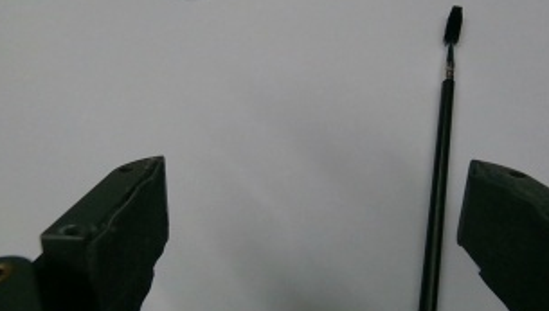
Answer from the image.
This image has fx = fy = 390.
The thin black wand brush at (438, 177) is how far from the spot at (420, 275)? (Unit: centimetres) I get 4.2 centimetres.
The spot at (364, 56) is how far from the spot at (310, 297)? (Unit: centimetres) I get 12.5 centimetres.
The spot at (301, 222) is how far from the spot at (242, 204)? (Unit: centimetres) I get 2.6 centimetres.
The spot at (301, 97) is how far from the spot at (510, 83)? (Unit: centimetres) I get 9.9 centimetres.
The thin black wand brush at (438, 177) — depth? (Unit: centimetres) 15.9 centimetres from the camera.
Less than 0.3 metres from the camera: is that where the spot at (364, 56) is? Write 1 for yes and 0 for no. 1
